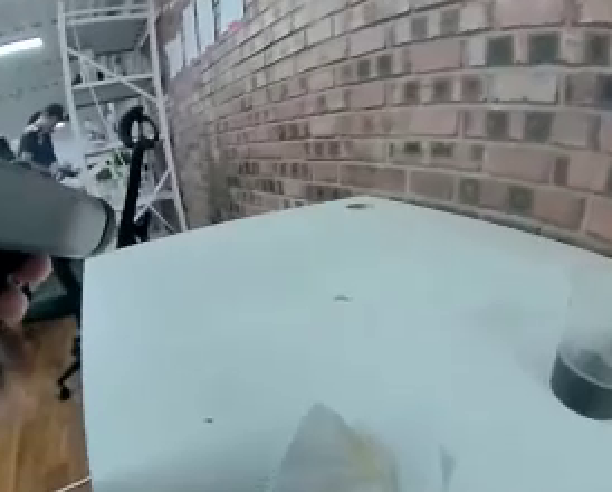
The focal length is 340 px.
**Camera distance of the point at x=362, y=249? Answer in a sentence.**
The depth is 43.4 cm.

**Camera distance of the point at x=320, y=273? Answer in a sentence.**
The depth is 36.5 cm.

**Camera distance of the point at x=550, y=159? Answer in a sentence.**
The depth is 44.7 cm.

**Camera distance of the point at x=150, y=81? Answer in a sentence.**
The depth is 237.1 cm.

**Camera distance of the point at x=260, y=63? Answer in a sentence.**
The depth is 113.6 cm.

**Camera distance of the point at x=389, y=367? Answer in a sentence.**
The depth is 20.4 cm.

**i need the depth for the point at x=94, y=470
Answer in a sentence.**
The depth is 14.1 cm.

**How far is the point at x=260, y=63 to the point at x=94, y=470? Tell me briefly.**
Around 123.3 cm.

